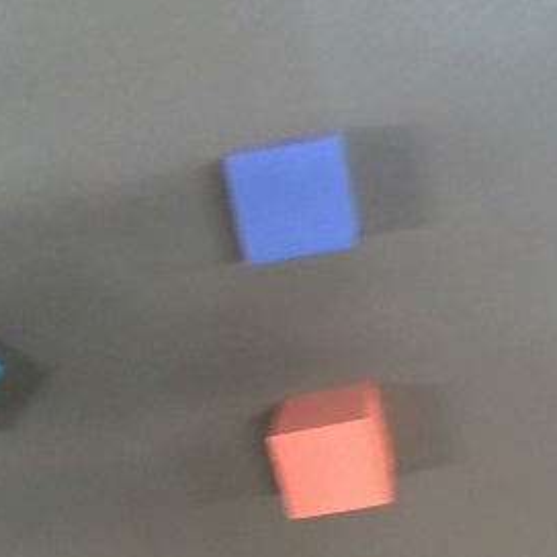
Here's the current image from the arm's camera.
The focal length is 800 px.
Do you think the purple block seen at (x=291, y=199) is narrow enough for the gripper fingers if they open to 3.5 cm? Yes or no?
No
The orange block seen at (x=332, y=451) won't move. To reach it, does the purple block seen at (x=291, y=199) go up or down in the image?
Down
